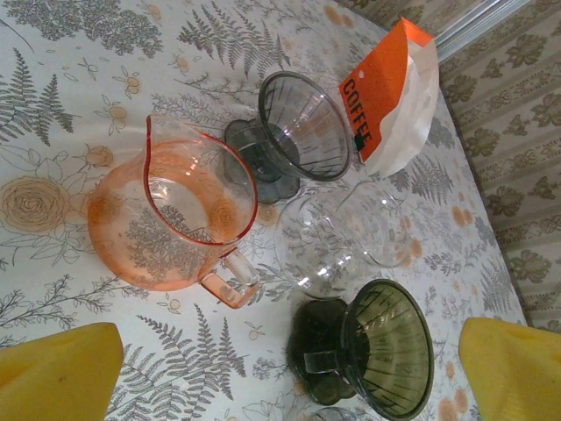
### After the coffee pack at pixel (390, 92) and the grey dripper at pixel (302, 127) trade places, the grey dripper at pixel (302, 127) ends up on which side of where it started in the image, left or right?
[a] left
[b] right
b

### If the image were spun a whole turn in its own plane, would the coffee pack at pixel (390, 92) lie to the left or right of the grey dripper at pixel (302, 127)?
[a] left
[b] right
b

